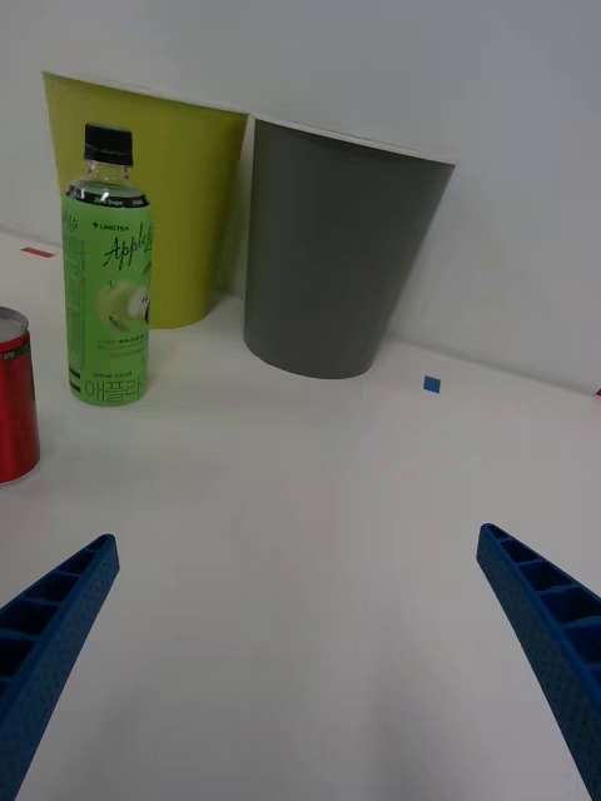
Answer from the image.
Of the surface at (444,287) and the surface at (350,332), the surface at (350,332) is lower.
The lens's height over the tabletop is 24.3 centimeters.
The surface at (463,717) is 0.0 centimeters above the tabletop.
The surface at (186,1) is 31.5 centimeters above the tabletop.
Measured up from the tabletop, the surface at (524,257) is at 14.3 centimeters.
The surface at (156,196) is 14.4 centimeters above the tabletop.
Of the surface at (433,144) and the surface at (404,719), the surface at (404,719) is lower.
